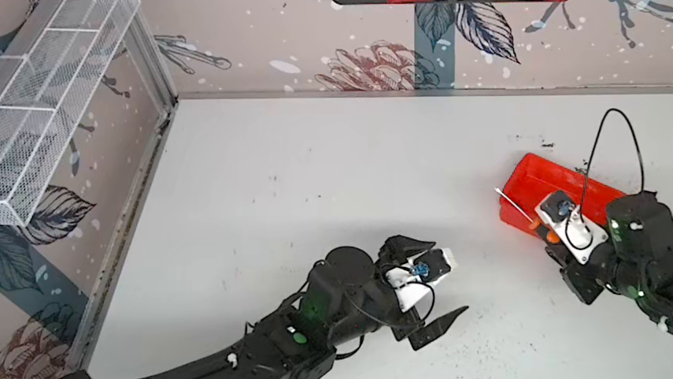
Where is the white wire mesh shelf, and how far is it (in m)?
(36, 97), 0.798 m
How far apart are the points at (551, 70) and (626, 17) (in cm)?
18.3
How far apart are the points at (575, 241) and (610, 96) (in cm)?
63.1
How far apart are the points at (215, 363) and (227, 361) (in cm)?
1.1
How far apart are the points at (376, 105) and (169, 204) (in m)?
0.466
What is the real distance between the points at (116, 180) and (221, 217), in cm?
26.2
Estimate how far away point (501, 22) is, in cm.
115.7
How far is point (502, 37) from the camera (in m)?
1.186
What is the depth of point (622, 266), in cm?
67.5
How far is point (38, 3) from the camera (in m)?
0.864
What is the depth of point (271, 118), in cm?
121.7
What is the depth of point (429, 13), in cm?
113.4
